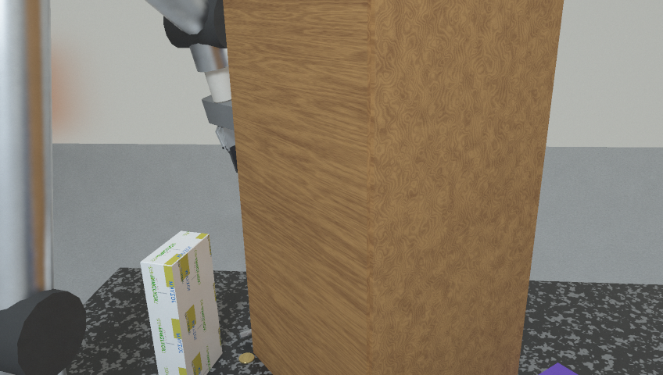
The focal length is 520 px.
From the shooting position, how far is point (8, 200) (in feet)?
1.458

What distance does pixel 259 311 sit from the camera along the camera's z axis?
64.6 cm

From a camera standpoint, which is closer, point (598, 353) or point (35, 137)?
point (35, 137)

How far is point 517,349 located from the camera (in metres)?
0.604

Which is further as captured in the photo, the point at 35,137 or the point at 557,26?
the point at 557,26

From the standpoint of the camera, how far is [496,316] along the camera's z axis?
0.558 meters

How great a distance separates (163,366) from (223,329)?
0.138m

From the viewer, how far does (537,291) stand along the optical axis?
823 mm

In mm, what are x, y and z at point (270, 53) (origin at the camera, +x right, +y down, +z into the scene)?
(-56, -124, 485)

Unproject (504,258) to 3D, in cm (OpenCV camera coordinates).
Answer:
(17.8, 7.3, 53.7)

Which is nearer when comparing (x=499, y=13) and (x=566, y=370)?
(x=499, y=13)

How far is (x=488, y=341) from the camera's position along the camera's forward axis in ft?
1.844

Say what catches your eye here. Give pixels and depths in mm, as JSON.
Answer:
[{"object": "box", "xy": [183, 305], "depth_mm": 588}]

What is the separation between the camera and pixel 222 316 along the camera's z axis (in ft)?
2.546

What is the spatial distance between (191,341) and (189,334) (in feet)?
0.037

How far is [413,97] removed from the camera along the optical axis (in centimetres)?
40.3

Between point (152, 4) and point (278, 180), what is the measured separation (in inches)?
13.02

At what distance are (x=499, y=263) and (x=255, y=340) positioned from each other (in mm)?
329
